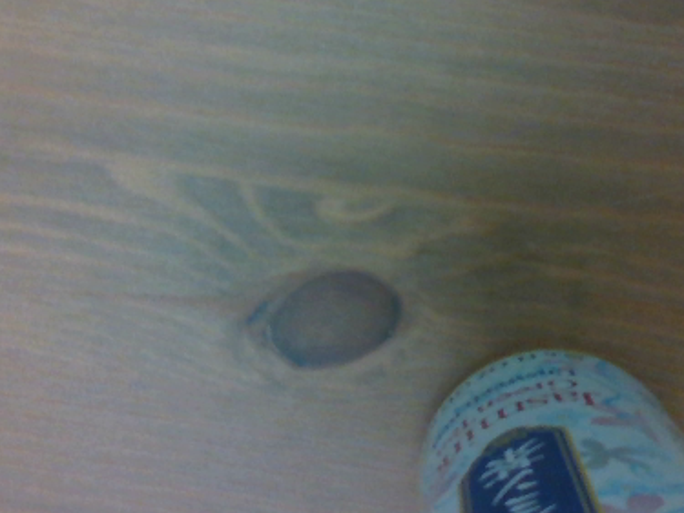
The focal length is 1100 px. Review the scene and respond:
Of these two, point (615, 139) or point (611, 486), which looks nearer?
point (611, 486)

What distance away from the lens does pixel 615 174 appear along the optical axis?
21.1 centimetres

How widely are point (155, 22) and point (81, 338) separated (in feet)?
0.208

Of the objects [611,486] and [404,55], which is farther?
[404,55]

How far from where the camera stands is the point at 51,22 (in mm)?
211

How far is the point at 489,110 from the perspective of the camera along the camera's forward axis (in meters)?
0.210

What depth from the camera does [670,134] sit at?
0.209 meters

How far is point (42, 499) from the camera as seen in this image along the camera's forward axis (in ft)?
0.746

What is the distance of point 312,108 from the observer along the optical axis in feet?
0.694

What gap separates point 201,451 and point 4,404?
40mm

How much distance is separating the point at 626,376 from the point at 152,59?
0.109 m

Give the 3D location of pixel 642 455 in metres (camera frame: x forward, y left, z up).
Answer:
(0.172, -0.047, -0.031)

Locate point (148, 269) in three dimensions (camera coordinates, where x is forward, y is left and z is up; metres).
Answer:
(0.218, 0.038, -0.002)

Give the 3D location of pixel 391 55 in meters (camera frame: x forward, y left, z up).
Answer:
(0.209, -0.009, 0.038)

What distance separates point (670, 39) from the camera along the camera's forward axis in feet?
0.677

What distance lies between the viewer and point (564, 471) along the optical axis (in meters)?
0.168

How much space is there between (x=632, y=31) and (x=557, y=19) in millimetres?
14

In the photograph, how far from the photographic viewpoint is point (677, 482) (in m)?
0.163

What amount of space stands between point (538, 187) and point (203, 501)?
0.300 ft

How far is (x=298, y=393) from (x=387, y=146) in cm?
5.2
